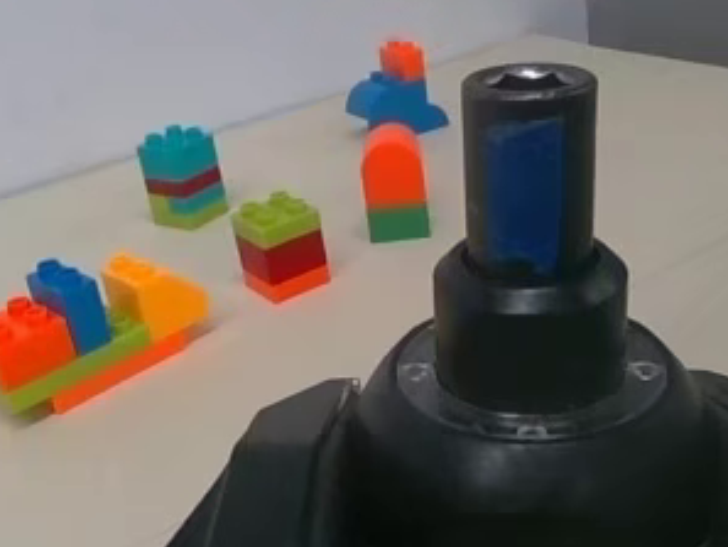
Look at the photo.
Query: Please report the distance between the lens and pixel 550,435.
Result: 7.5 centimetres
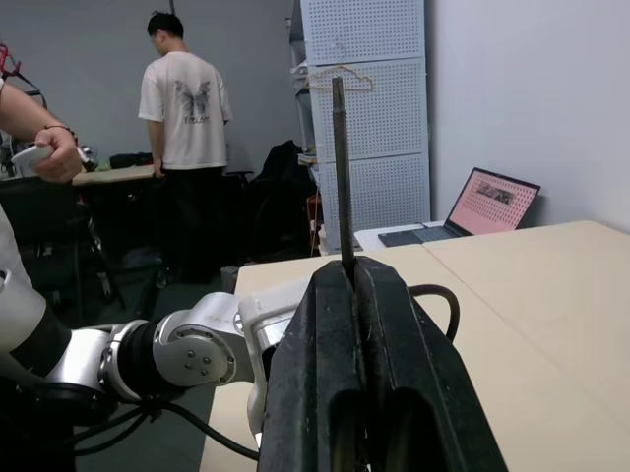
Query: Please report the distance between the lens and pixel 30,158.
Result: 68.0 centimetres
